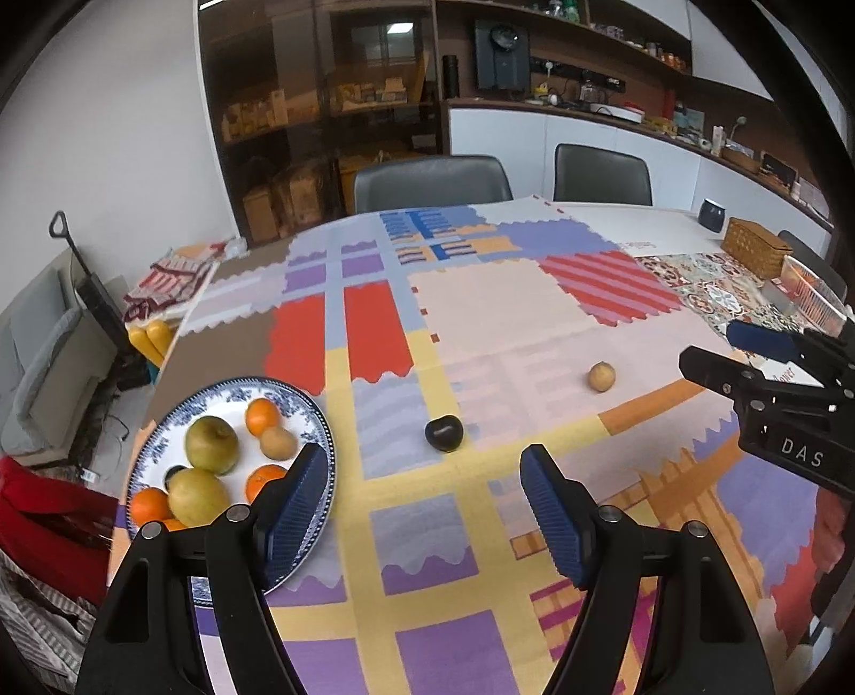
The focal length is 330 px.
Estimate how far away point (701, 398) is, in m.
0.248
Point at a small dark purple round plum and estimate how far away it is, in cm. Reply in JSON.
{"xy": [444, 432], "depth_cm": 23.2}
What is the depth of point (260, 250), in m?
0.569
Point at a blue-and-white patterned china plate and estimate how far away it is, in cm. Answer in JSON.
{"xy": [316, 423], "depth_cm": 25.3}
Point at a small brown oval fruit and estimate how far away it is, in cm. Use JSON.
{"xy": [278, 442], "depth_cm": 23.0}
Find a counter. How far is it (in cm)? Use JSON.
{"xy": [481, 300], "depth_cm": 38.2}
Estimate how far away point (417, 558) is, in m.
0.185
